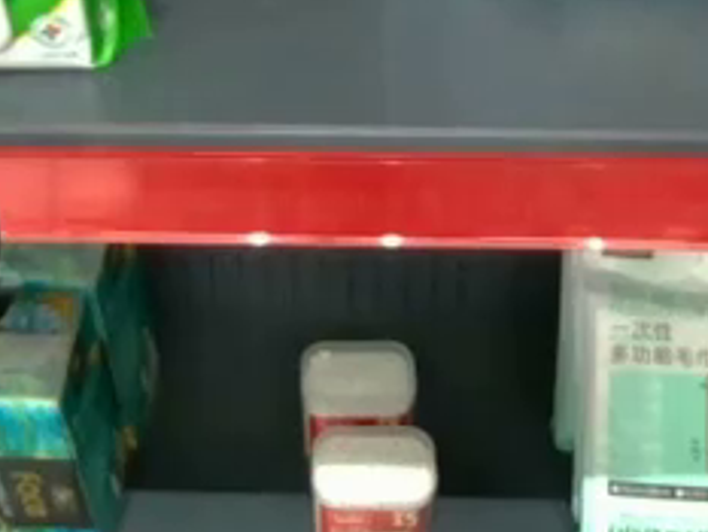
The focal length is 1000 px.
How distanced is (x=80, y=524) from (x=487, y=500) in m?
0.300

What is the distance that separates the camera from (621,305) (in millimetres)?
779

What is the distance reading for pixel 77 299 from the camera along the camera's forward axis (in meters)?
0.644

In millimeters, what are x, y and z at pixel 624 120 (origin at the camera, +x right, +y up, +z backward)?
(108, 59, -411)

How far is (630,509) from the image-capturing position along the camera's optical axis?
71.4 cm

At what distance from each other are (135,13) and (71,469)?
32.2 centimetres

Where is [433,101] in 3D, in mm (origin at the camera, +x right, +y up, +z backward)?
(32, 69, -422)

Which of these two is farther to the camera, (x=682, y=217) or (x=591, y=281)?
(x=591, y=281)

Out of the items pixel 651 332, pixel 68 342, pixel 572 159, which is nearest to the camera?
pixel 572 159

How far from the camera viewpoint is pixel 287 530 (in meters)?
0.744

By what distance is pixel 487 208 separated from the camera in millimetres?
413

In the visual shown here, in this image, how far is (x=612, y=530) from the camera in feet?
2.332

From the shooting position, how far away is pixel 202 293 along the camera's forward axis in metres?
0.827

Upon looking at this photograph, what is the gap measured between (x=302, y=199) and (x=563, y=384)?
436 millimetres

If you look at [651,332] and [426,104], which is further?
[651,332]

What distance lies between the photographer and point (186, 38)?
465mm

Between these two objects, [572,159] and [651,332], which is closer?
[572,159]

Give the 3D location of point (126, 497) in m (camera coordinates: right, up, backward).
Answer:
(-0.177, -0.178, -0.763)

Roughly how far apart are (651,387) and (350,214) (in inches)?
15.90

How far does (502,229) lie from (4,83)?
0.746ft

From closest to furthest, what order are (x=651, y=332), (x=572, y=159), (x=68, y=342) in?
(x=572, y=159)
(x=68, y=342)
(x=651, y=332)

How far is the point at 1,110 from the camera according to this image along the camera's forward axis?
1.381ft

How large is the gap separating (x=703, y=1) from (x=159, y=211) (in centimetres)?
28.5
